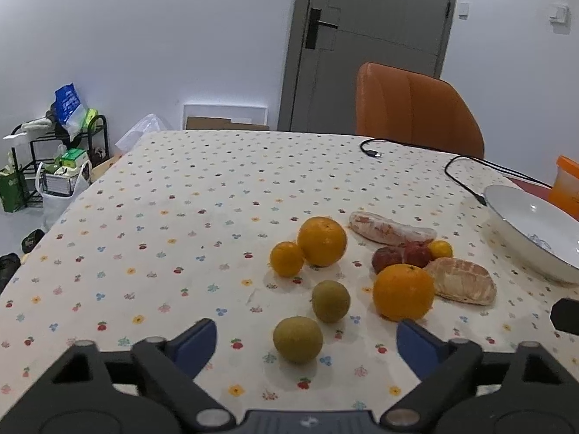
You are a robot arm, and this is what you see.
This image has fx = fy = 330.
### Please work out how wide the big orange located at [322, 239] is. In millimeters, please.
Probably around 36 millimetres.

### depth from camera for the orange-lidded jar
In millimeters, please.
Roughly 446 millimetres from the viewpoint.

